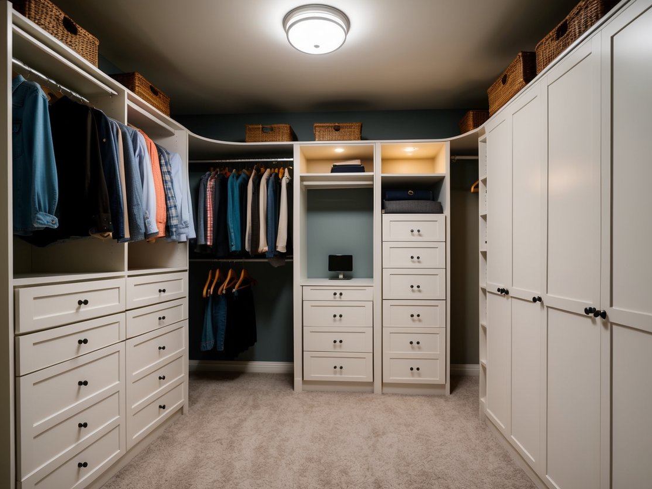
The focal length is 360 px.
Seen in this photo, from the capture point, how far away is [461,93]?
316 cm

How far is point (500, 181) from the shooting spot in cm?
226

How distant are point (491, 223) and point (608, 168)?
112cm

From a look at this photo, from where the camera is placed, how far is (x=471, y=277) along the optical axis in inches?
138

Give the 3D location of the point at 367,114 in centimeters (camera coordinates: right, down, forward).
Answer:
(40, -127, 356)

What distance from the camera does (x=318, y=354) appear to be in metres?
3.09

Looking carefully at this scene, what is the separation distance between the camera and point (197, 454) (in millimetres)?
2106

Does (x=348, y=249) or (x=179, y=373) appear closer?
(x=179, y=373)

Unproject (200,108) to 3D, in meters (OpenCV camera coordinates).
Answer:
(-1.21, -1.32, 3.52)

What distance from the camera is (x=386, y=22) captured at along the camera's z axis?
2.13 m

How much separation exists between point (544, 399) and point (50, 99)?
2858mm

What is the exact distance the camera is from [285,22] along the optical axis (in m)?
2.10

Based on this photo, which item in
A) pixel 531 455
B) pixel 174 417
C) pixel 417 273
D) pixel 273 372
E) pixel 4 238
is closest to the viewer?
pixel 4 238

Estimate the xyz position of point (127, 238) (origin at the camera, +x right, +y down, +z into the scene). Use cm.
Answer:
(-102, -3, 187)

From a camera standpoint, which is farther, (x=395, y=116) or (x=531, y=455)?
(x=395, y=116)

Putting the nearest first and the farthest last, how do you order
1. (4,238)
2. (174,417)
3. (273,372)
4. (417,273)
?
(4,238) → (174,417) → (417,273) → (273,372)

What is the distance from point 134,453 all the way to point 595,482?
224cm

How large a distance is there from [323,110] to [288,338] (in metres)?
2.26

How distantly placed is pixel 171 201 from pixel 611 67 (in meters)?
2.26

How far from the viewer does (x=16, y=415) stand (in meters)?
1.35

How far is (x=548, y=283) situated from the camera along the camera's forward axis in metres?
1.71

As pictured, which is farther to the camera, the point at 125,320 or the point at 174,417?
the point at 174,417

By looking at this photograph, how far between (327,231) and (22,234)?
2419 millimetres
